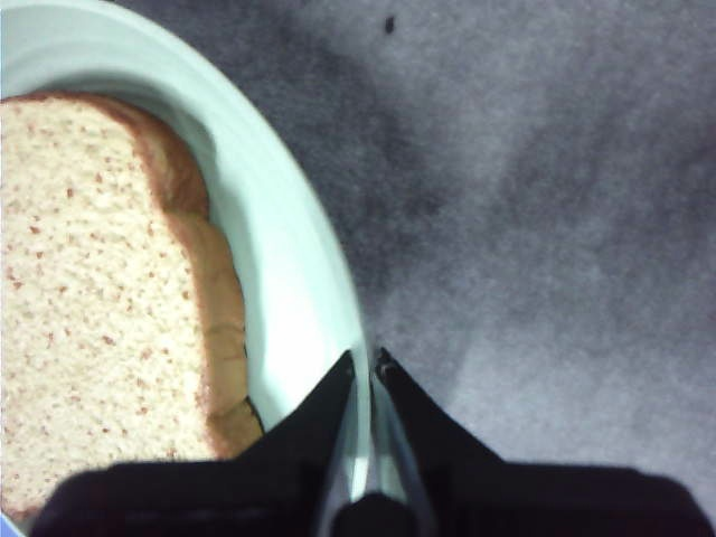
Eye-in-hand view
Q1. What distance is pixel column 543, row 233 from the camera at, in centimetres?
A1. 12.5 centimetres.

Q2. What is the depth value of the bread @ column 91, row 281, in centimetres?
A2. I'd estimate 14.4 centimetres.

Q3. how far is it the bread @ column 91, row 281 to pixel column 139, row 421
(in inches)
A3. My estimate is 1.7 inches.

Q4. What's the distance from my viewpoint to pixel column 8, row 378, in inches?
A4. Maybe 6.4 inches.

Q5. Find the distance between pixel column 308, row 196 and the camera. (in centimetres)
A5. Around 12.2 centimetres.

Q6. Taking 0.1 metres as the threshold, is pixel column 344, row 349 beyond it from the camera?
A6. Yes

